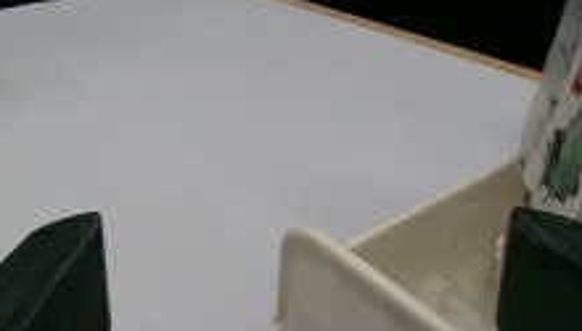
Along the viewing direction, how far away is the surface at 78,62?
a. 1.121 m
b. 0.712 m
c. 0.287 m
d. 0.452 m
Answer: d
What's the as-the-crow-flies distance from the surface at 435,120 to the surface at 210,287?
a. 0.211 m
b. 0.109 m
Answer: a
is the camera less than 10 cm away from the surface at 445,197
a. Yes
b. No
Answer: b
